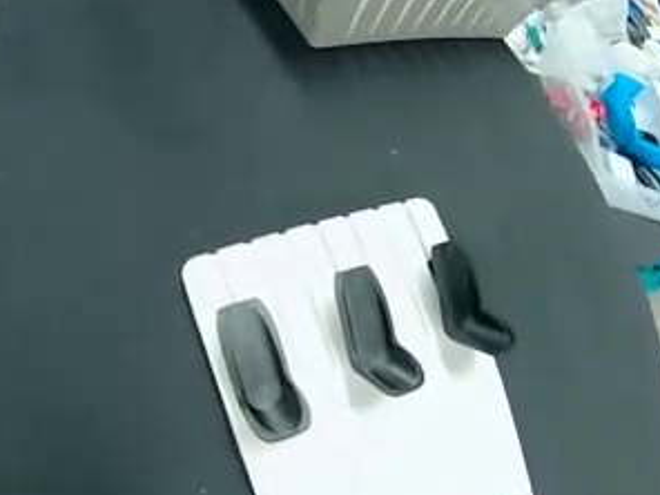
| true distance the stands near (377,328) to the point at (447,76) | 24.0 cm. |
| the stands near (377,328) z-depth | 22.9 cm. |
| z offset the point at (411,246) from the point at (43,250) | 4.8 cm. |
